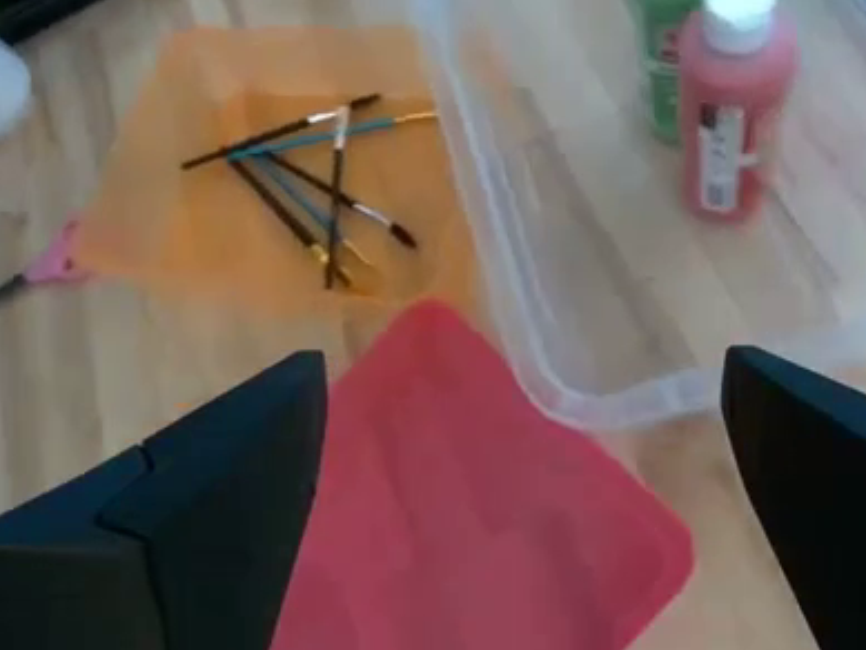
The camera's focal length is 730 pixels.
Would the pink-red bottle at (737,90) have to move rightward in the image to sit directly above or below the brushes at (346,199)? Answer: no
Would the pink-red bottle at (737,90) lead if the pink-red bottle at (737,90) and the brushes at (346,199) got reeled in toward the camera together? Answer: yes
To grab the pink-red bottle at (737,90) from the side while staying clear of the brushes at (346,199), approach from its left or right side, camera's view? Answer: right
Sorting by position in the frame with the lowest in the image listed first, which of the pink-red bottle at (737,90) or the brushes at (346,199) comes first? Answer: the brushes
